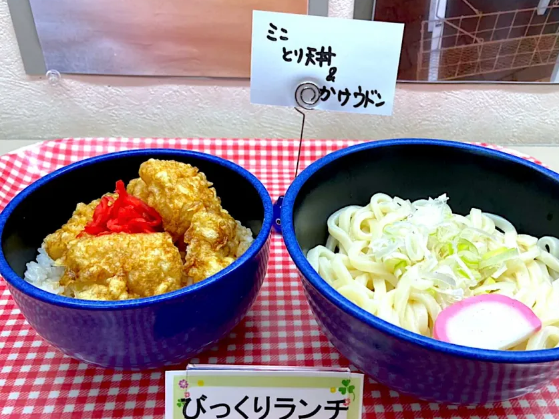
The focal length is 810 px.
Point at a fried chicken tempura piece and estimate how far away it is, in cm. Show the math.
Location: (122, 266)
Endpoints: (66, 271), (181, 263)
Apparent span = sqrt((181 - 66)**2 + (271 - 263)**2) = 115 px
Physical span ~ 6.0 cm
Depth = focal length * physical span / apparent span = 810 * 6.0 / 115 = 42.3 cm
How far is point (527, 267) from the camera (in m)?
0.468
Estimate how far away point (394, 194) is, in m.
0.515
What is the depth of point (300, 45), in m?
0.491
